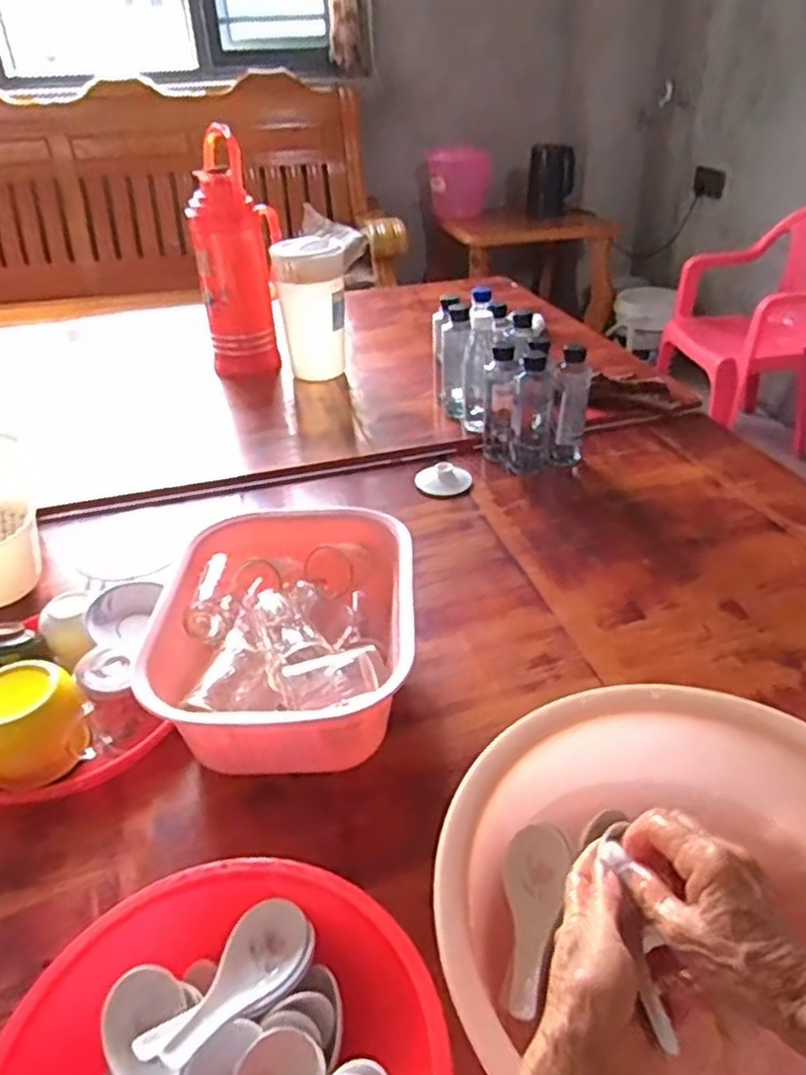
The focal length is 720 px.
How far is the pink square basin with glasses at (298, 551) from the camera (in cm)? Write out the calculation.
Edges: (137, 654), (415, 654)
Physical size ≈ 26.9 cm
Size in the image = 415 − 137 = 278 px
Depth = focal length × physical size ÷ size in the image = 720 × 26.9 ÷ 278 = 69.7 cm
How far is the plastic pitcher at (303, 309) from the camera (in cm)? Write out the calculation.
Edges: (302, 236), (321, 383)
Physical size ≈ 26.7 cm
Size in the image = √((321 − 302)² + (383 − 236)²) = 148 px
Depth = focal length × physical size ÷ size in the image = 720 × 26.7 ÷ 148 = 129.9 cm
